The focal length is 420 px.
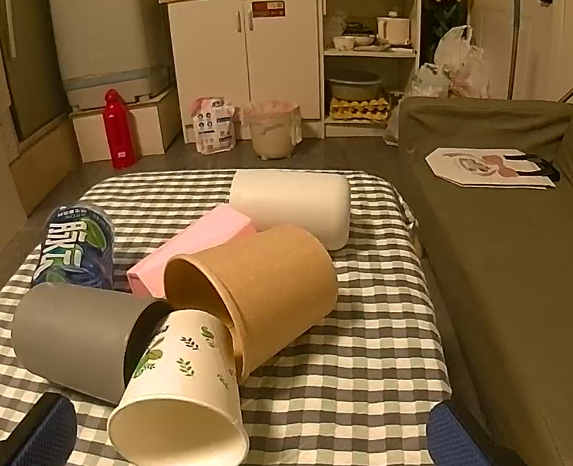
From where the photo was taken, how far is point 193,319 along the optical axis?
0.240 meters

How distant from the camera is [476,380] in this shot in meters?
0.653

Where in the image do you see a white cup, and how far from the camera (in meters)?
(295, 204), 0.354 meters

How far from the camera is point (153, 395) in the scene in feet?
0.577

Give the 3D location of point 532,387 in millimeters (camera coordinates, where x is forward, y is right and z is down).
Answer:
(486, 348, 203)

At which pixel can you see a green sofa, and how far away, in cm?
[527,273], 67.9 cm

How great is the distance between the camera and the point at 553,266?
27.20 inches

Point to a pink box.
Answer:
(186, 248)

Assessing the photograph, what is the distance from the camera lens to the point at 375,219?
43.6cm

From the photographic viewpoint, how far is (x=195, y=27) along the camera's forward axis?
5.907ft

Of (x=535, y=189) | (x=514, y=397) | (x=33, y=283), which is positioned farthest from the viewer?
(x=535, y=189)

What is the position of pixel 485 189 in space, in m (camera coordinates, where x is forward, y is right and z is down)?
(0.946, 0.484, -0.115)

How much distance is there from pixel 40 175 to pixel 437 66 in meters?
1.951

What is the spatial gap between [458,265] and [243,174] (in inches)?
21.47

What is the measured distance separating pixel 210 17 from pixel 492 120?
134.7 centimetres

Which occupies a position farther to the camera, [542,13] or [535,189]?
[542,13]

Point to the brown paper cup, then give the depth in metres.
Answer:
(261,289), 0.235 metres

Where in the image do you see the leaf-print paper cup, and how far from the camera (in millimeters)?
(186, 399), 177 millimeters

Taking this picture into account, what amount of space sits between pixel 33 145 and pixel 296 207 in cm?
173.9

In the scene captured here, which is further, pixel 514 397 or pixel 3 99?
pixel 3 99

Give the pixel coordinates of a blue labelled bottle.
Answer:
[76,248]

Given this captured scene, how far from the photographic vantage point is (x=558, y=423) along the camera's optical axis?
42.6 centimetres

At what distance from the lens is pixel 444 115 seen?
109.8 cm
